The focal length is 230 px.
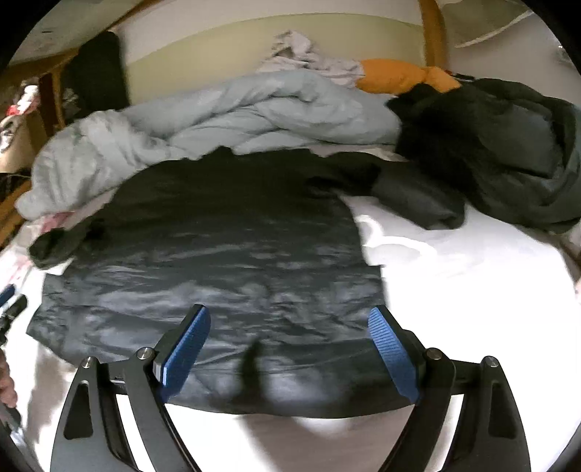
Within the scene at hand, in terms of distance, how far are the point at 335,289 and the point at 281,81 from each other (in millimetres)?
558

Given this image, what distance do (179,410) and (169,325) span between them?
0.085 metres

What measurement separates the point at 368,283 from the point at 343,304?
0.036 metres

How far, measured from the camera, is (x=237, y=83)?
0.518 meters

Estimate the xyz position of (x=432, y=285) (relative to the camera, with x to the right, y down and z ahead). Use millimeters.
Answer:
(144, 49, 191)

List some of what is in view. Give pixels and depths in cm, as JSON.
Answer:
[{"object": "orange cloth", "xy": [401, 75], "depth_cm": 60.2}]

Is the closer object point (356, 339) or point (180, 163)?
point (356, 339)

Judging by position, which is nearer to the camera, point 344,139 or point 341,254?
point 341,254

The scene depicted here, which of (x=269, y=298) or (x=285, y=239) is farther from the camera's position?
(x=285, y=239)

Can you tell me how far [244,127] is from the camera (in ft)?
1.896

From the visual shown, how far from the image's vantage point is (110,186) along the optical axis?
613mm

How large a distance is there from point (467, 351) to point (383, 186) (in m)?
0.241

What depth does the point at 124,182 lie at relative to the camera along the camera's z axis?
1.408 feet

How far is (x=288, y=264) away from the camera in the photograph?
23.3cm

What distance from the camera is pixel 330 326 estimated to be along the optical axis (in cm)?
17.2

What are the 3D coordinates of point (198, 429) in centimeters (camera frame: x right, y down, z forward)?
(-6.9, 14.2, 11.0)

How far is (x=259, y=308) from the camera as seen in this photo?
192 mm

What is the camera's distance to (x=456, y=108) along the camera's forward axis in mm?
215
